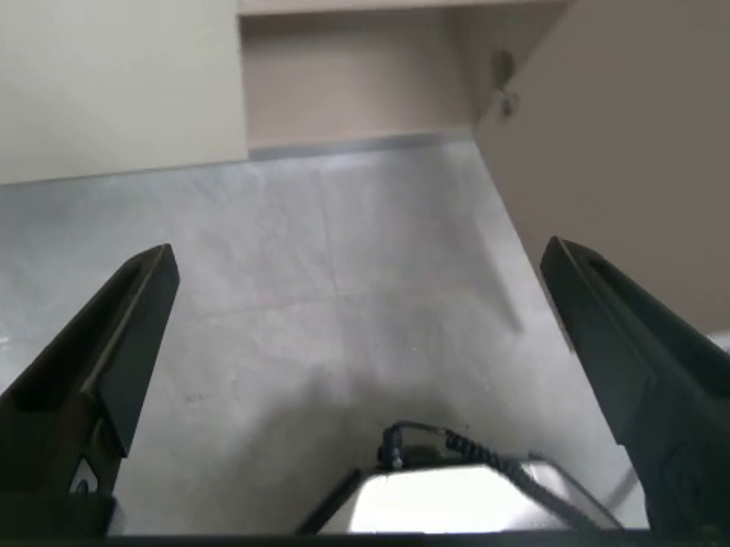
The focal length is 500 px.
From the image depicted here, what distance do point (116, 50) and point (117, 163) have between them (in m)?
0.233

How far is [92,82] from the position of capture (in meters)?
0.496

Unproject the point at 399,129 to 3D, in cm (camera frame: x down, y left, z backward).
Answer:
(-22.8, -5.3, -78.2)

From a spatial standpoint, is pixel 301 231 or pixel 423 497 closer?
pixel 423 497

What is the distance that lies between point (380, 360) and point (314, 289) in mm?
172

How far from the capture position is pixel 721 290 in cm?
47.7

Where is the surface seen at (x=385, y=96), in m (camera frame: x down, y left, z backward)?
(-0.284, -0.032, -0.786)

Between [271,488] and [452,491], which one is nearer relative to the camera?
[452,491]

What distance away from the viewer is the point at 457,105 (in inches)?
32.14

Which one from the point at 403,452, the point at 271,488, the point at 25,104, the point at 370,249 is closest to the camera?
the point at 25,104

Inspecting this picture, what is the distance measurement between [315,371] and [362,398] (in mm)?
95

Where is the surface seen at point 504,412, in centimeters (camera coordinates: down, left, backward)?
(25.2, -24.9, -89.0)

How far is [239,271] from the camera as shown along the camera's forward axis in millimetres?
832

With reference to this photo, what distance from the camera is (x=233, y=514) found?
0.767 meters

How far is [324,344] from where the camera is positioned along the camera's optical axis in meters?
0.842

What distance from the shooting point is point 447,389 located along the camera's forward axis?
87.4 cm

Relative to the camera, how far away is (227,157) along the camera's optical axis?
2.345ft

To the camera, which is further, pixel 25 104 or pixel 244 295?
pixel 244 295

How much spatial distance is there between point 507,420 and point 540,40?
0.618m

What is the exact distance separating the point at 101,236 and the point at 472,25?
2.323 feet

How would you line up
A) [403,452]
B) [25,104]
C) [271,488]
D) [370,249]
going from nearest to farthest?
[25,104], [403,452], [271,488], [370,249]

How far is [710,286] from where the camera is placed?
1.590ft

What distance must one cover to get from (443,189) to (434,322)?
254 millimetres
